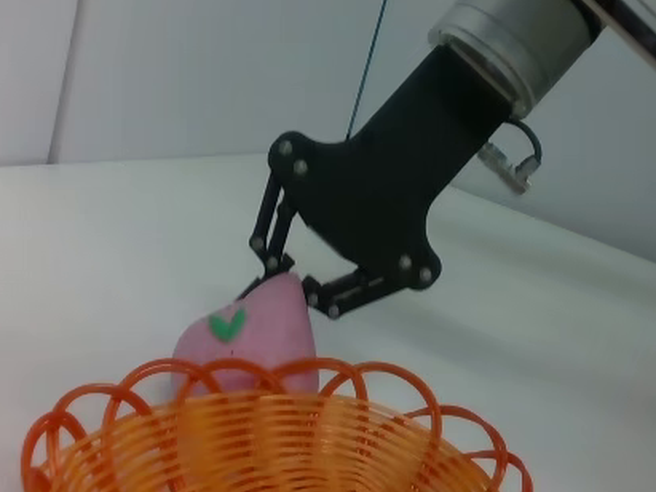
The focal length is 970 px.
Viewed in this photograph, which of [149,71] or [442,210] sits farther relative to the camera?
[442,210]

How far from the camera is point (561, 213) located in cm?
93.0

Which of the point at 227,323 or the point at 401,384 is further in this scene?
the point at 401,384

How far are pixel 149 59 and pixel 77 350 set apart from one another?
13.50 inches

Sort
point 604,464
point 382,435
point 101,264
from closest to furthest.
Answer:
point 382,435, point 604,464, point 101,264

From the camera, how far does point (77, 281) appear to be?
49.2 centimetres

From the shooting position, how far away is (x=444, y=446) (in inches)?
14.53

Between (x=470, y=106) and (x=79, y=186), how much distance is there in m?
0.33

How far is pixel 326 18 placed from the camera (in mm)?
877

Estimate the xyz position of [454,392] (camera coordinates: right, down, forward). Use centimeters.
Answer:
(6.2, 7.2, 48.2)

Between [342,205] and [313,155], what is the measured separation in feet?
0.08

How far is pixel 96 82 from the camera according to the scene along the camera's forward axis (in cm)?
67.9

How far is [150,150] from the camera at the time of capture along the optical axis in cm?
75.2

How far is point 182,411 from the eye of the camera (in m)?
0.33

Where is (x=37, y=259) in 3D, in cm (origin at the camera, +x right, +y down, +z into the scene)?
(-14.9, 0.7, 50.6)

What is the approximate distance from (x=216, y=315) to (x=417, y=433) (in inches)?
3.62

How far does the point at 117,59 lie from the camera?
68.6cm

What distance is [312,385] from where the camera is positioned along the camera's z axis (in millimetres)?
374

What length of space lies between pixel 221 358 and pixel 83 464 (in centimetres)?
7.8

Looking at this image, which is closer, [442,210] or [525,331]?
[525,331]

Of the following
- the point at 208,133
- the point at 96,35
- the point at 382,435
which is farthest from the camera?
the point at 208,133

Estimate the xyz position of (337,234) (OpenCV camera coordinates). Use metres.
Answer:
(0.004, -0.005, 0.408)
